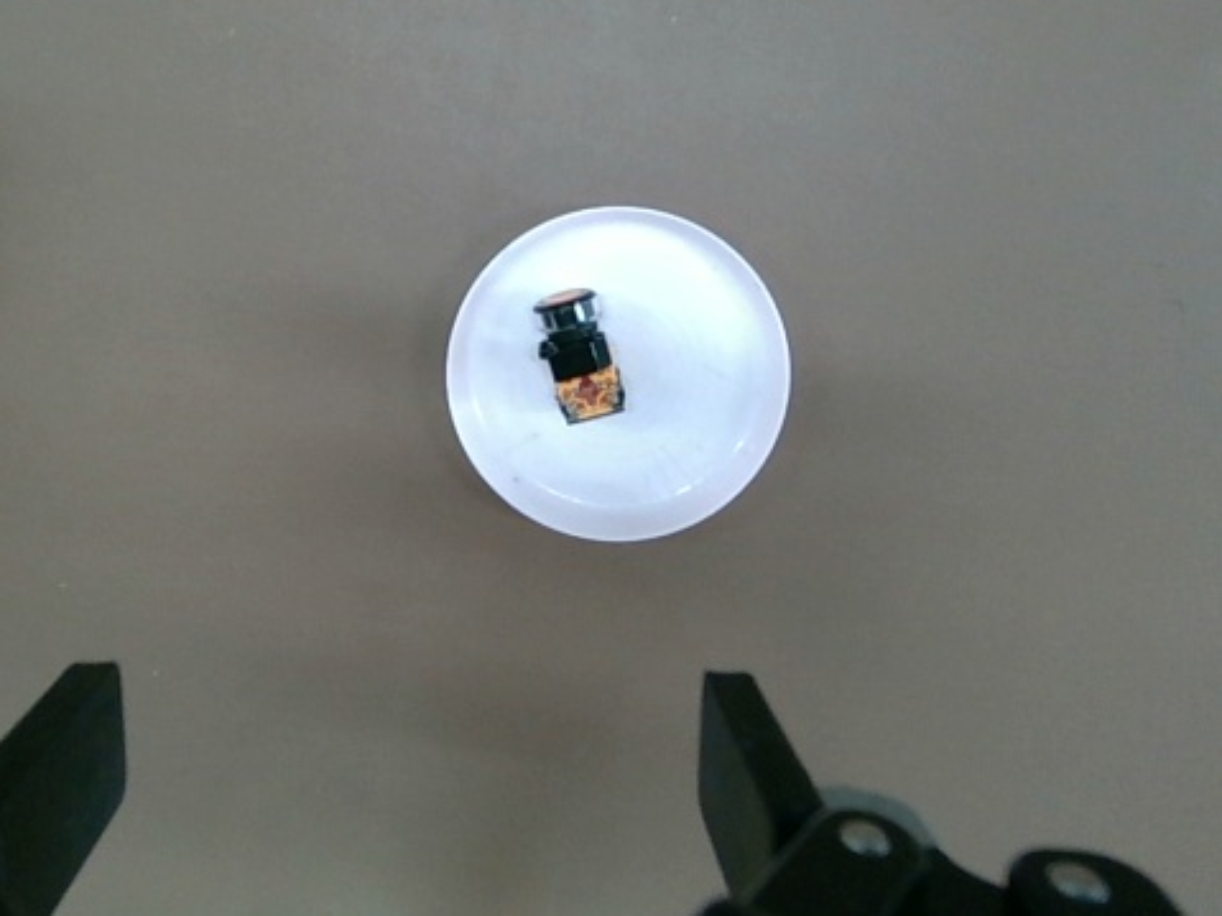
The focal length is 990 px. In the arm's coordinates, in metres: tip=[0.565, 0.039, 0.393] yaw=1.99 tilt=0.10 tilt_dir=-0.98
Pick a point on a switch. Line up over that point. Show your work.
Switch: at (577, 353)
Going straight down, the gripper lands at: (532, 348)
Offset right in the image ~ 0.025 m
Offset up in the image ~ 0.002 m
Image right, in the arm's axes = (cos(yaw), sin(yaw)) = (cos(1.99), sin(1.99)) = (-0.407, 0.913)
Image up, in the arm's axes = (-sin(yaw), cos(yaw)) = (-0.913, -0.407)
Move = offset right * image right + offset up * image up = 0.025 * (-0.407, 0.913) + 0.002 * (-0.913, -0.407) = (-0.012, 0.022) m
Goal = tip + move = (0.565, 0.039) + (-0.012, 0.022) = (0.553, 0.061) m
Length of the move = sqrt((-0.012)**2 + 0.022**2) = 0.025 m
Lined up before the move (within 0.02 m)? 0.025 >= 0.02, so no
